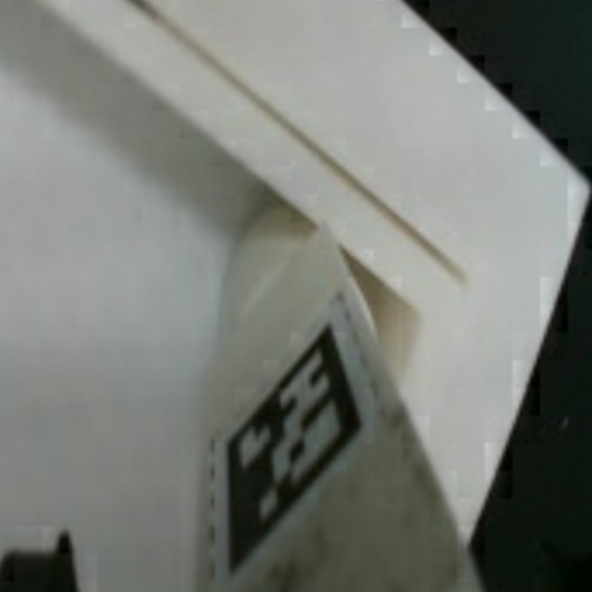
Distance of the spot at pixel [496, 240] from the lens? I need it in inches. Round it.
about 5 inches
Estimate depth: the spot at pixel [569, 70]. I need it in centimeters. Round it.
about 14 centimeters
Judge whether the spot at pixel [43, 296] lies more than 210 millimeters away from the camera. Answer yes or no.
no
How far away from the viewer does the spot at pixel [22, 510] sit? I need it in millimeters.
about 136 millimeters
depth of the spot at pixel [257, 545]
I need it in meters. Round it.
about 0.08 meters
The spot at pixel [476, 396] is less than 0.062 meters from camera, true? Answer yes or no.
no
